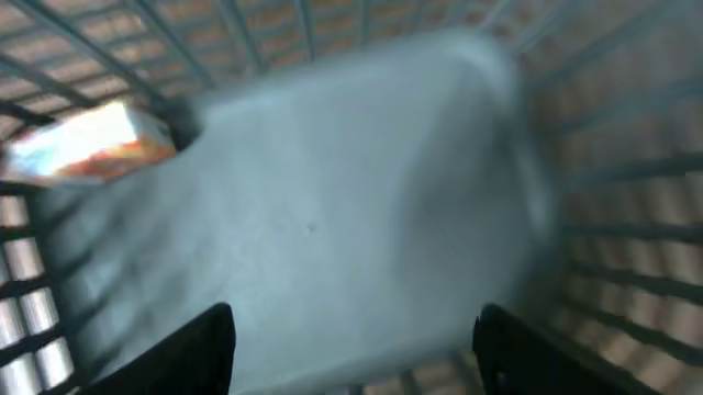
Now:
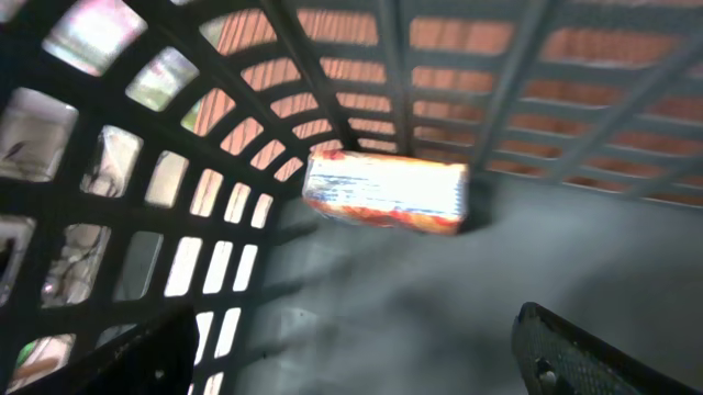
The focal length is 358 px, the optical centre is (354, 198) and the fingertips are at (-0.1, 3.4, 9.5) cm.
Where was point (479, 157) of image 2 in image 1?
[146, 90]
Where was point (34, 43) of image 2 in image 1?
out of view
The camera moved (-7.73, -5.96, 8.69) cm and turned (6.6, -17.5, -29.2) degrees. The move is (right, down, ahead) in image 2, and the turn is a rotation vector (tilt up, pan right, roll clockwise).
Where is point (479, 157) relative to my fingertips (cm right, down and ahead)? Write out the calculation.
In image 1: (146, 90)
Lens distortion: small
With the camera's turn undone = (146, 90) rotated by (-6.6, 17.5, 29.2) degrees = (331, 89)
Shift in x = 331 - 479 = -148 px
Pixels from centre = 331 - 354 = -23 px
Depth = (focal length * move right - pixels from centre * move ahead) / shift = (358 * (-7.73) - (-23) * 8.69) / (-148) = (-2767.34 - (-199.87)) / (-148) = -2567.47 / (-148) = 17.3 cm
Right of the camera = (x - centre x) * depth / focal length = (479 - 354) * 17.3 / 358 = 6.0 cm
Down from the camera = (y - centre y) * depth / focal length = (157 - 198) * 17.3 / 358 = -2.0 cm
From the fingertips = (right, down, depth) - fingertips = (6.0, -2.0, 17.3) - (-0.1, 3.4, 9.5) = (6.1, -5.4, 7.8) cm
Is that point where the fingertips would close? no
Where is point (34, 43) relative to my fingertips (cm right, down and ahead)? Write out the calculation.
In image 1: out of view, so can't triangulate
Depth ≈ 8.1 cm
Right of the camera = (x - centre x) * depth / focal length = (34 - 354) * 8.1 / 358 = -7.2 cm
Down from the camera = (y - centre y) * depth / focal length = (43 - 198) * 8.1 / 358 = -3.5 cm
From the fingertips = (right, down, depth) - fingertips = (-7.2, -3.5, 8.1) - (-0.1, 3.4, 9.5) = (-7.1, -6.9, -1.4) cm
Is that point where the fingertips would close? no
